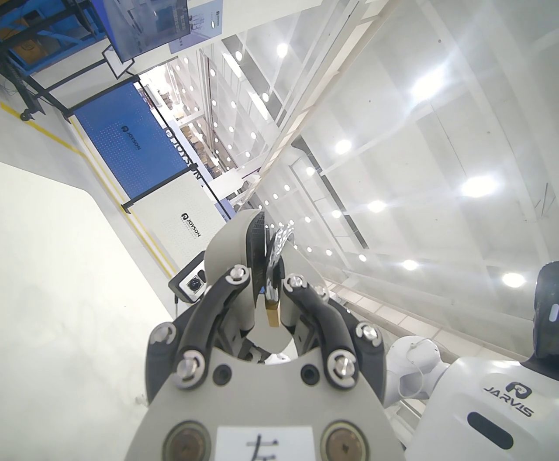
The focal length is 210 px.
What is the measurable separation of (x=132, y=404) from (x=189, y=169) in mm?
3037

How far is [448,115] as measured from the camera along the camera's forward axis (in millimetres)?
4395

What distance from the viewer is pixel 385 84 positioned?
5.003 meters

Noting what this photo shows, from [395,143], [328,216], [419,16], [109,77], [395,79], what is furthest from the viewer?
[328,216]

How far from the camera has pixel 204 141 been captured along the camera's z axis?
9847 millimetres

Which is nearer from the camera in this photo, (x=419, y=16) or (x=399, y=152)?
(x=419, y=16)

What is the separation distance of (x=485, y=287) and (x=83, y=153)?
954.5 centimetres

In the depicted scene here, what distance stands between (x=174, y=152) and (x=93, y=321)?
10.068 feet

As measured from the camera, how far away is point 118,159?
275.0 cm

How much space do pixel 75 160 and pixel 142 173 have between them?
76.2cm

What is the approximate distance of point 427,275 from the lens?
6.994 m

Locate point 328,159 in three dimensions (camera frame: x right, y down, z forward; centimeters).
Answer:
(208.8, -260.2, 764.4)

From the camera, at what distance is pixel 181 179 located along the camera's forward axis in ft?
9.617

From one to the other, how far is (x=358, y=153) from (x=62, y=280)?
24.313ft

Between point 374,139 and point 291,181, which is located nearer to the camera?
point 374,139

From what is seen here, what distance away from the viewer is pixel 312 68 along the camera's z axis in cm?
564.5

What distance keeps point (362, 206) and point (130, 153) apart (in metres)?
7.079

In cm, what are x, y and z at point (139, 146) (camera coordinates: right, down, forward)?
(-181.8, -116.7, 280.1)

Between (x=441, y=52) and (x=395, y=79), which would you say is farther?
(x=395, y=79)

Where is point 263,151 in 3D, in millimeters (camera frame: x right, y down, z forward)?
(-388, -3708, 9766)

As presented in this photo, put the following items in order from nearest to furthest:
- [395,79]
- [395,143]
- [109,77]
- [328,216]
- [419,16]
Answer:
[109,77]
[419,16]
[395,79]
[395,143]
[328,216]

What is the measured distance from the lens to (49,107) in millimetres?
2176

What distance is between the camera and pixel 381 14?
3943mm
